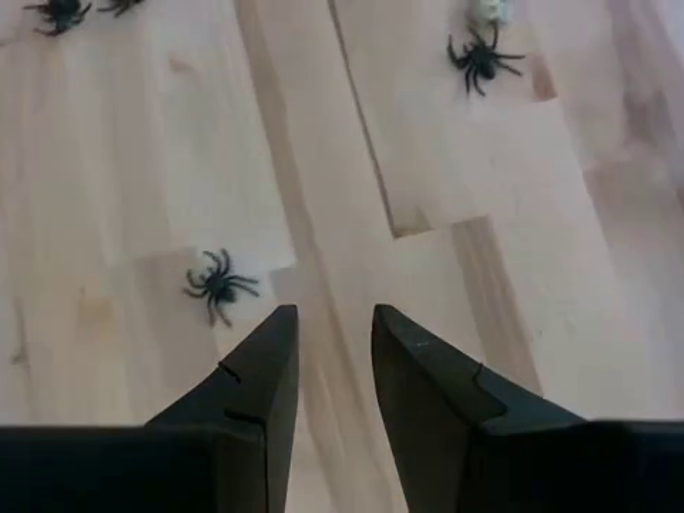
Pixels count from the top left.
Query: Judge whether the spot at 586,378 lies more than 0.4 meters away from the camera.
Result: Nope
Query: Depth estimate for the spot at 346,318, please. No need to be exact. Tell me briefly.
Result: The z-distance from the camera to the spot at 346,318 is 0.20 meters.
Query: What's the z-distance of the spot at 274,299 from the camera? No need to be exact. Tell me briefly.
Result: The depth of the spot at 274,299 is 0.20 meters.
